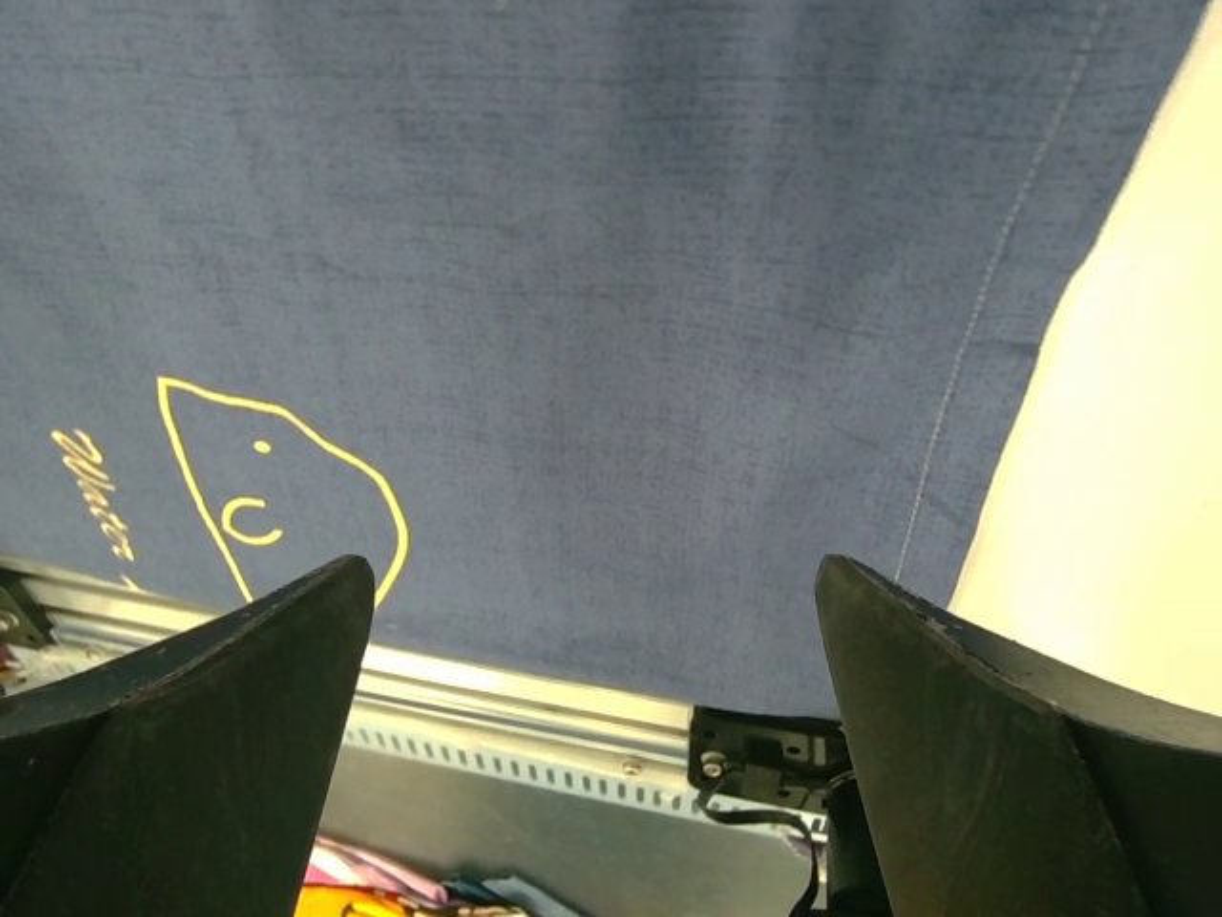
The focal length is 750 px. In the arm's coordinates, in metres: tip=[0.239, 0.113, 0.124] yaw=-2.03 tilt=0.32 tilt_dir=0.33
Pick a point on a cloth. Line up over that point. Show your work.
Cloth: at (646, 306)
Where the gripper would land: (677, 325)
Offset right in the image ~ -0.010 m
Offset up in the image ~ 0.005 m
Image right, in the arm's axes = (cos(yaw), sin(yaw)) = (cos(-2.03), sin(-2.03)) = (-0.443, -0.896)
Image up, in the arm's axes = (-sin(yaw), cos(yaw)) = (0.896, -0.443)
Move = offset right * image right + offset up * image up = -0.010 * (-0.443, -0.896) + 0.005 * (0.896, -0.443) = (0.009, 0.007) m
Target = tip + move = (0.239, 0.113) + (0.009, 0.007) = (0.248, 0.120) m
Length of the move = sqrt(0.009**2 + 0.007**2) = 0.011 m
Lined up to begin with (within 0.02 m)? 0.011 < 0.02, so yes
